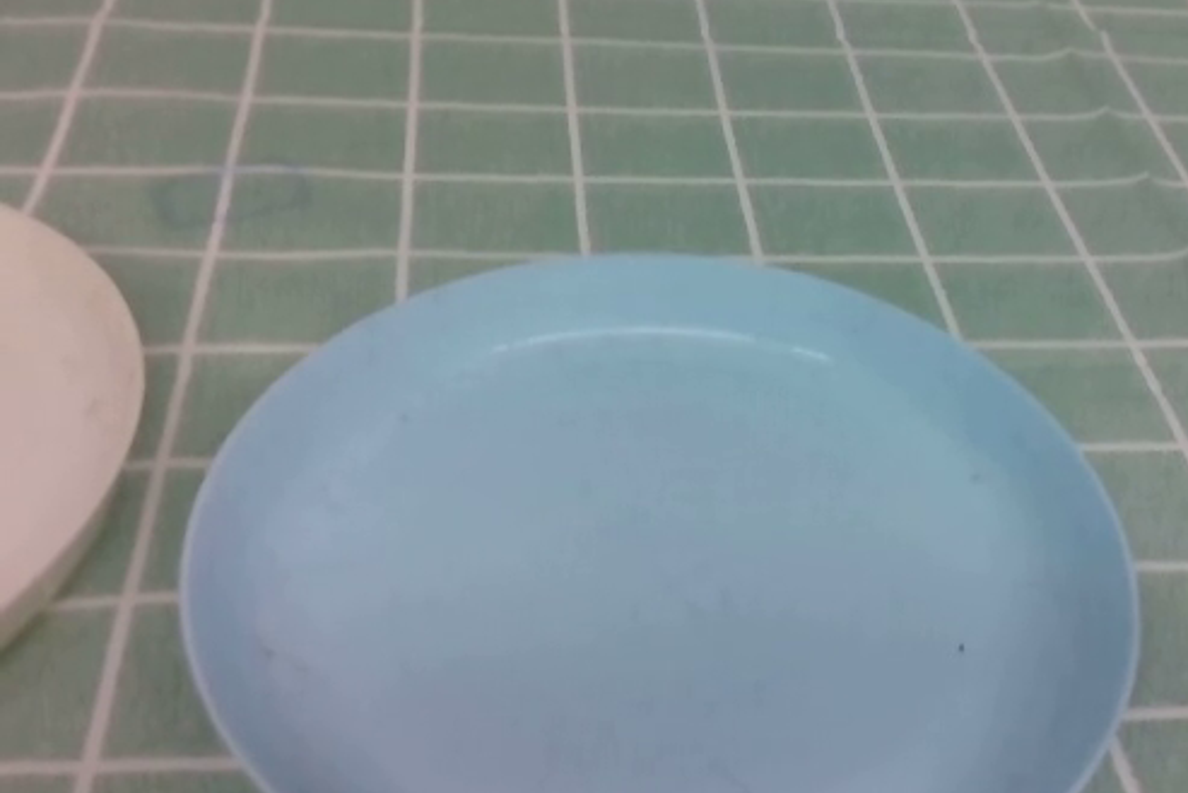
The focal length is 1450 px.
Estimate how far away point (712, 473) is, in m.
0.330
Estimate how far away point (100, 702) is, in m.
0.271
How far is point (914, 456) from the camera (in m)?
0.341
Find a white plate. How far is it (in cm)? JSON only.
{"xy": [73, 360], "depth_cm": 32.6}
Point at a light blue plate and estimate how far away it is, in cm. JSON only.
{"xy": [651, 606], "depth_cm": 30.1}
